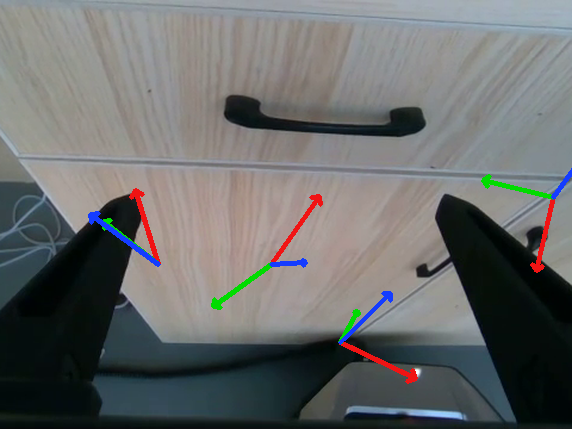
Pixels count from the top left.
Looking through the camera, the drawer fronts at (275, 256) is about forty-five centimetres away.
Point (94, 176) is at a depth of thirty centimetres.
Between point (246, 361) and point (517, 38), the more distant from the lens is point (246, 361).
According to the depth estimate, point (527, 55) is twenty-two centimetres from the camera.
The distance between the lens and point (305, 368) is ninety-four centimetres.
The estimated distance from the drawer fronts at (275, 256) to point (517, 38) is thirty-one centimetres.
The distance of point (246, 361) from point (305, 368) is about fourteen centimetres.
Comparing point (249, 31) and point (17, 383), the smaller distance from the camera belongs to point (17, 383).
